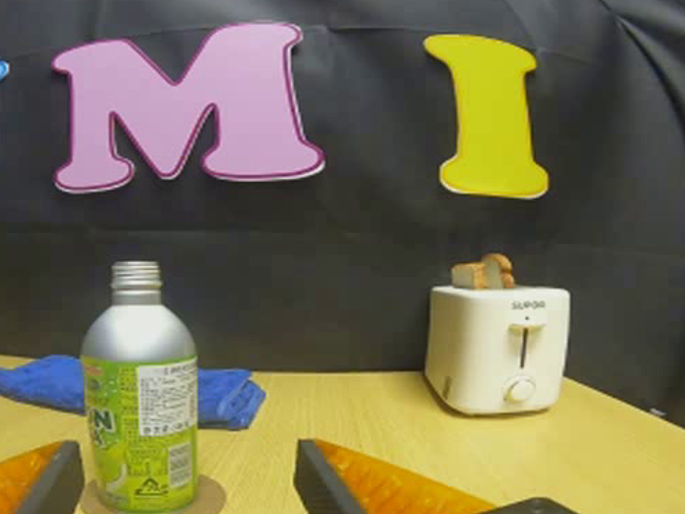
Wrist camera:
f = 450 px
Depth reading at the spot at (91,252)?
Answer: 53.7cm
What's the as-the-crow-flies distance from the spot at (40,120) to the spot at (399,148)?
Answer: 50.9cm
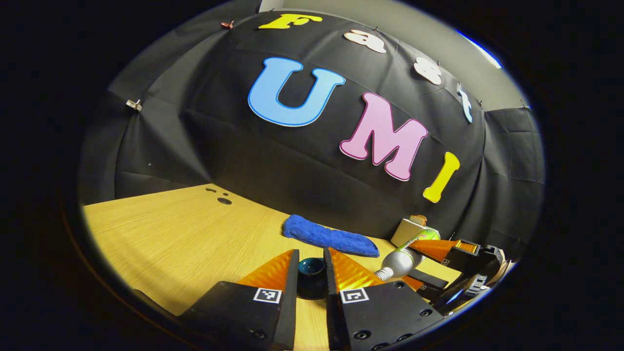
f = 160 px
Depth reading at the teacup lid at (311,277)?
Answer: 10.1cm
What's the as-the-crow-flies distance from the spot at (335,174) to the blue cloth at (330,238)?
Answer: 26.0cm
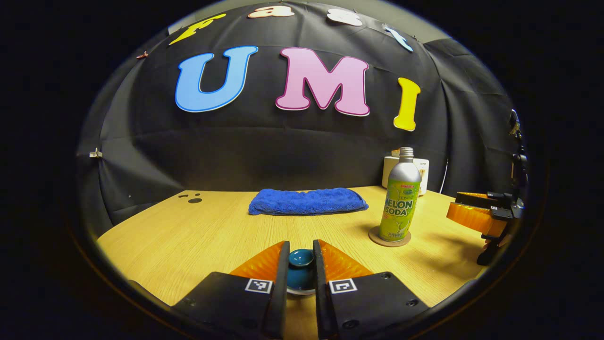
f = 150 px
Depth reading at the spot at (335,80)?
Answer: 44.3cm
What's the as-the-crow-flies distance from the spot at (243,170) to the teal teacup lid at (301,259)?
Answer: 46.3cm
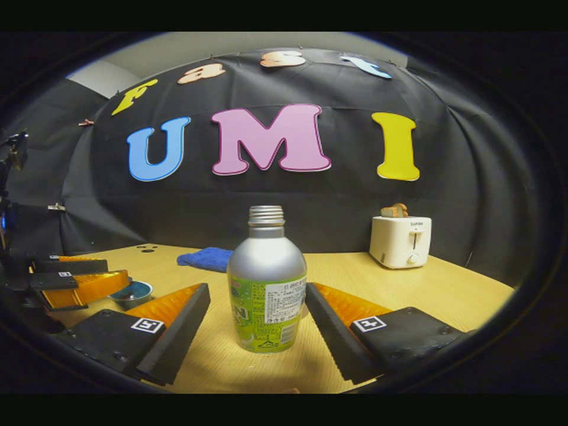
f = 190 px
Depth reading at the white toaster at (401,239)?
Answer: 40.6cm
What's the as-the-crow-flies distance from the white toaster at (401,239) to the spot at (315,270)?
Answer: 24.3cm
